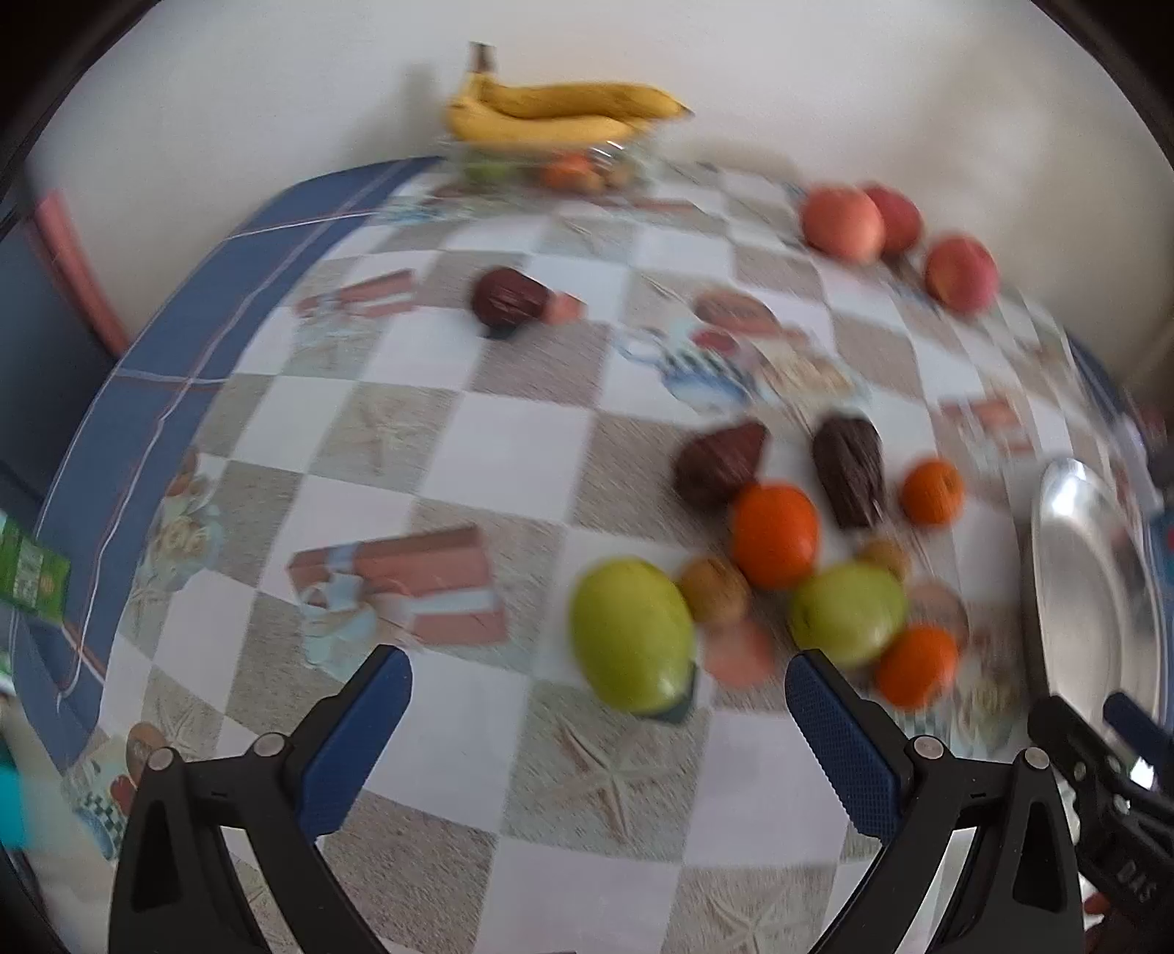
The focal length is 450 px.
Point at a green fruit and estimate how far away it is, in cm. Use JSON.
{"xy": [633, 635], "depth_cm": 12.5}
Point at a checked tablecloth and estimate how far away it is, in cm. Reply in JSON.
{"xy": [456, 412], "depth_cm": 20.5}
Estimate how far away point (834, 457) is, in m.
0.172
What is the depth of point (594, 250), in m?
0.263
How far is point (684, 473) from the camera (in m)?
0.169
